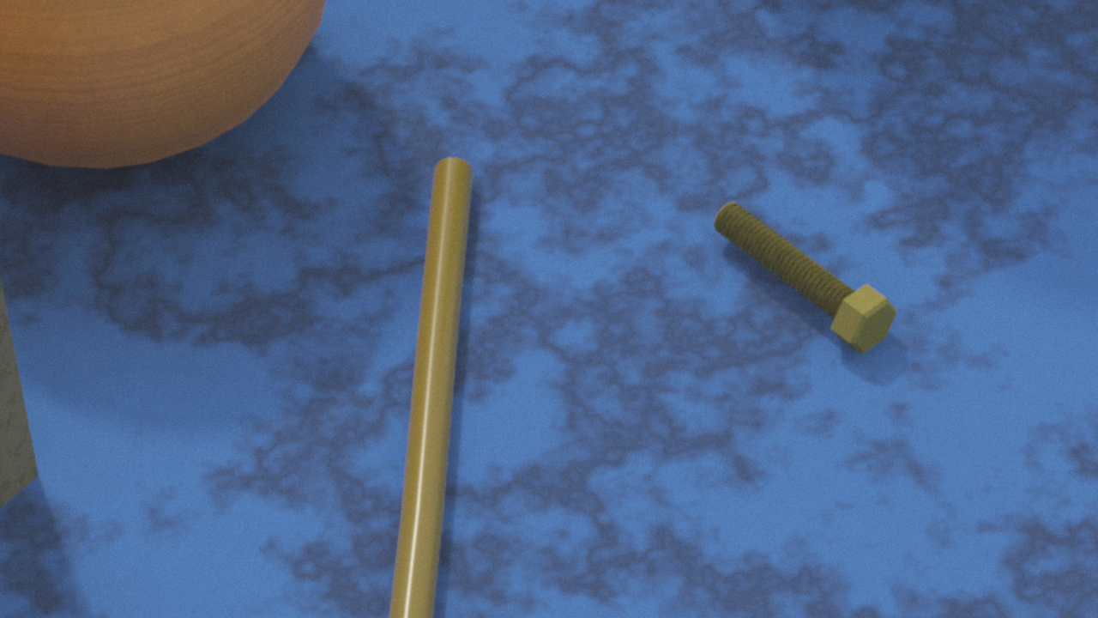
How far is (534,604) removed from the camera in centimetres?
55.0

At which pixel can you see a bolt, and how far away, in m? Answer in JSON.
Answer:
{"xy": [809, 278], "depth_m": 0.587}

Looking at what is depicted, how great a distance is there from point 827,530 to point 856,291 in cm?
4.4

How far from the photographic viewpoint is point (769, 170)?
0.615 meters

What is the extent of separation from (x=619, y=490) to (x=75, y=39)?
0.368ft

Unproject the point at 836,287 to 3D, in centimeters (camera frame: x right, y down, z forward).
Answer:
(4.7, -0.3, 58.5)

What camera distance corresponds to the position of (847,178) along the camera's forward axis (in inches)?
24.13

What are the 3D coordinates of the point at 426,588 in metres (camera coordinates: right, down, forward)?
(-0.019, 0.042, 0.545)

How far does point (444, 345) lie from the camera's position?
1.902ft

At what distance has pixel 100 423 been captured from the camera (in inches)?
22.76

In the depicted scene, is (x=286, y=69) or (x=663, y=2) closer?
(x=286, y=69)

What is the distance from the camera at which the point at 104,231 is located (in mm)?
608

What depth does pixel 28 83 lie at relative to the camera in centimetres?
57.6

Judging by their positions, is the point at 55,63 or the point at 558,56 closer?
the point at 55,63

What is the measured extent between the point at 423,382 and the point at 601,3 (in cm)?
10.2

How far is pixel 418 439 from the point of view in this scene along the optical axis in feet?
1.855

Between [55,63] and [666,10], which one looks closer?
[55,63]

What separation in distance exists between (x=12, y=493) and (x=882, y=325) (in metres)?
0.142
